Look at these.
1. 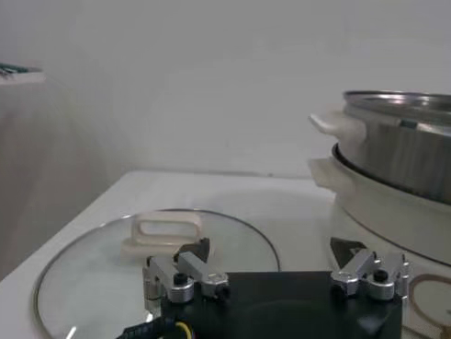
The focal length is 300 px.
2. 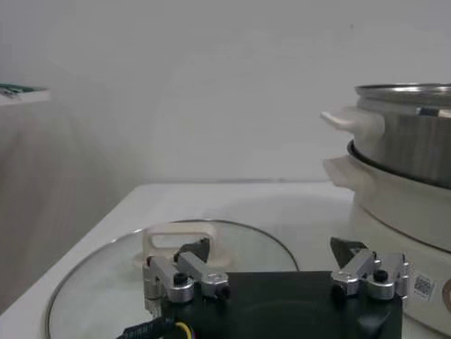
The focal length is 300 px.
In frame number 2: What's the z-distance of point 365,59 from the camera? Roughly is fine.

Roughly 58 cm from the viewpoint.

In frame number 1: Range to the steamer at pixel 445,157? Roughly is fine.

I'd estimate 22 cm.

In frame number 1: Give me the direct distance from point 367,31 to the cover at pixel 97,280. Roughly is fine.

Close to 63 cm.

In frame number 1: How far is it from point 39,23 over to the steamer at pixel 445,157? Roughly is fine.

75 cm

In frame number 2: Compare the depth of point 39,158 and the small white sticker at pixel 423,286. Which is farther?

Point 39,158, I'd say.

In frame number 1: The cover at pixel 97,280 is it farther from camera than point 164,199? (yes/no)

no

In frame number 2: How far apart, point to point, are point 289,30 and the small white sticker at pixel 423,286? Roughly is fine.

Best guess: 51 cm.

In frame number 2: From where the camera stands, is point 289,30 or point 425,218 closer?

That would be point 425,218.

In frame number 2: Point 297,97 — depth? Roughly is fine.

Around 62 cm.

